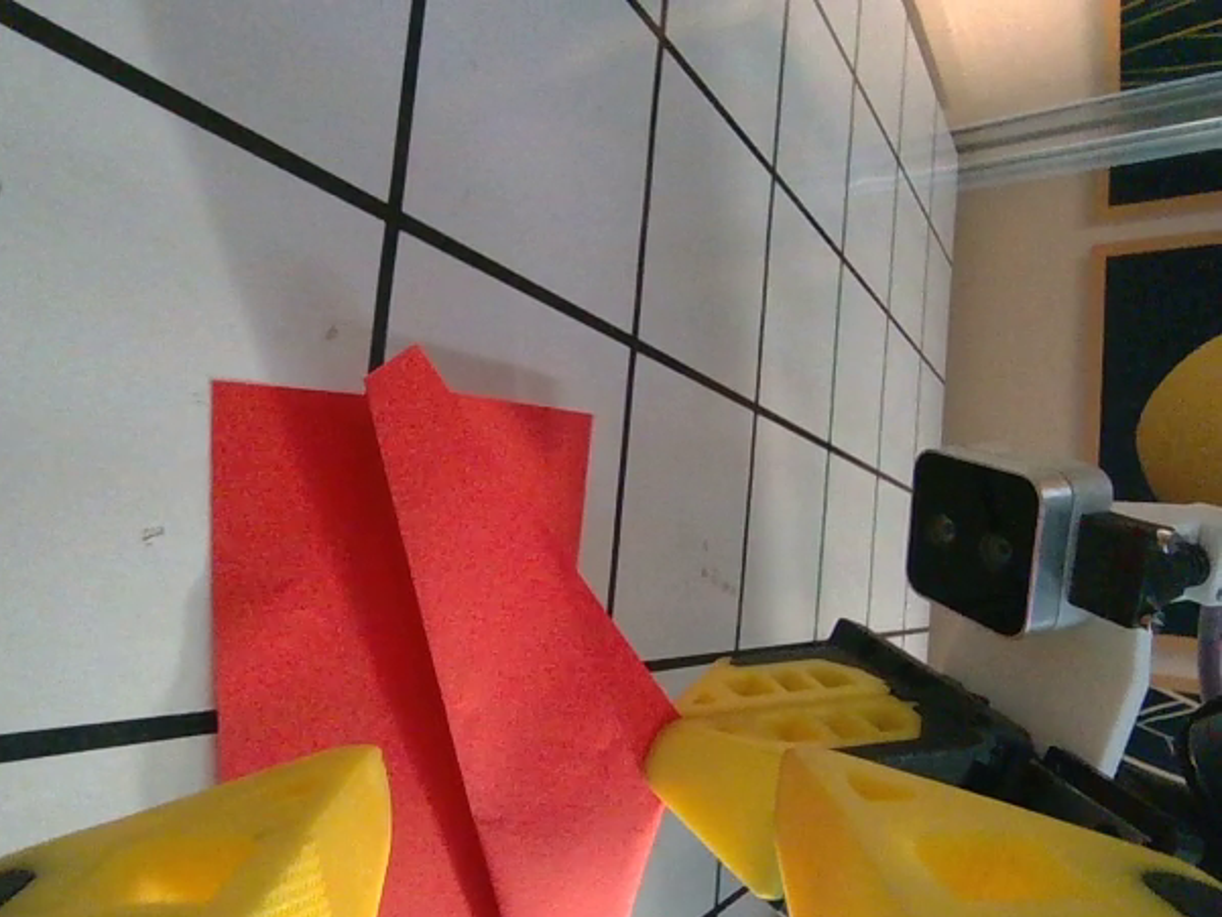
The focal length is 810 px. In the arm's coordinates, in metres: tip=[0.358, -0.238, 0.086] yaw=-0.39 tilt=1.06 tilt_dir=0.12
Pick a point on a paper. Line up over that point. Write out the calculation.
Paper: pixel (434, 665)
Spot straight below the gripper: (202, 690)
Gap right in the picture: about 0.045 m
Gap up in the picture: about -0.003 m
Picture right, in the arm's axes = (cos(yaw), sin(yaw)) = (cos(-0.39), sin(-0.39)) = (0.925, -0.380)
Picture up, in the arm's axes = (-sin(yaw), cos(yaw)) = (0.380, 0.925)
Move = gap right * picture right + gap up * picture up = 0.045 * (0.925, -0.380) + (-0.003) * (0.380, 0.925) = (0.040, -0.020) m
New position = tip + move = (0.358, -0.238) + (0.040, -0.020) = (0.398, -0.258) m
Length of the move = sqrt(0.040^2 + (-0.020)^2) = 0.045 m
Lined up to begin with (within 0.02 m)? 0.045 >= 0.02, so no
